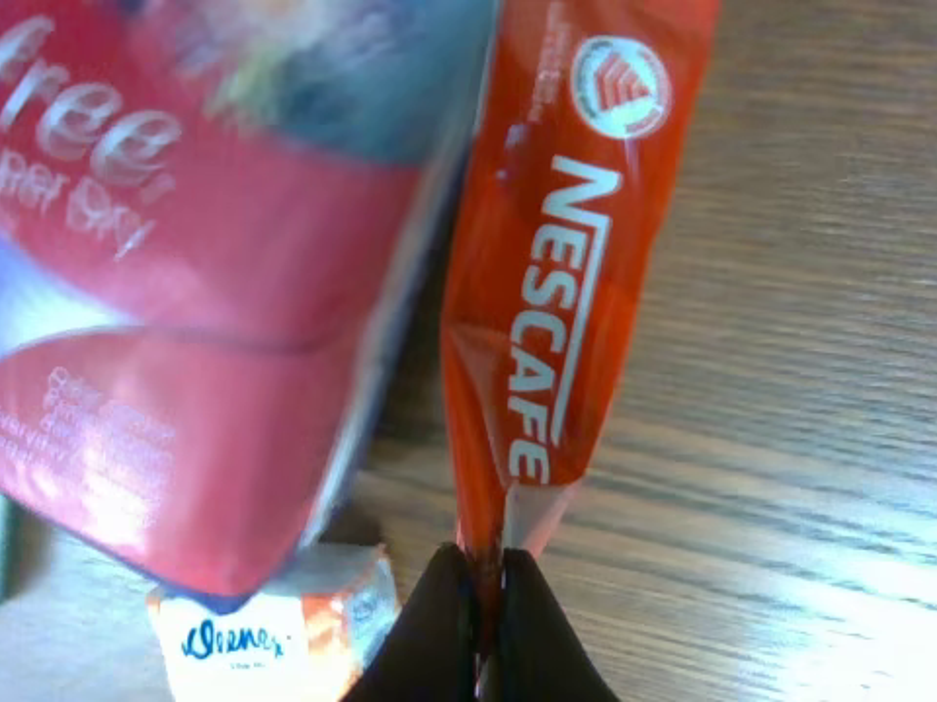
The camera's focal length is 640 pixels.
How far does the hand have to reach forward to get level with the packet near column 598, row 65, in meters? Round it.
0.05 meters

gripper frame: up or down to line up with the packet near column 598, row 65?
up

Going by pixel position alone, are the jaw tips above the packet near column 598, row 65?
no

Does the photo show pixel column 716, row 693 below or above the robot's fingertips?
below

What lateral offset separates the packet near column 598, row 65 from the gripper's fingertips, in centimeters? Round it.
2 centimeters to the right

